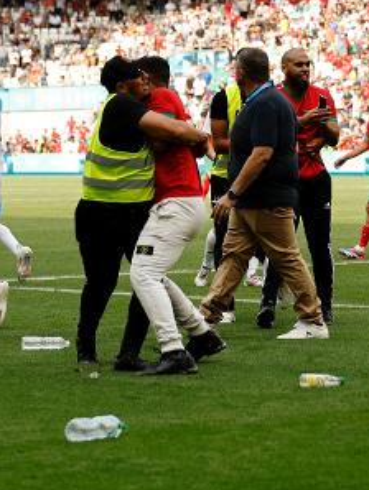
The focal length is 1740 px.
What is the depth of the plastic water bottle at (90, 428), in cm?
856.2
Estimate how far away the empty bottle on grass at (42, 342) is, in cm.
1239.8
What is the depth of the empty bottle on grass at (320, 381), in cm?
1035.9
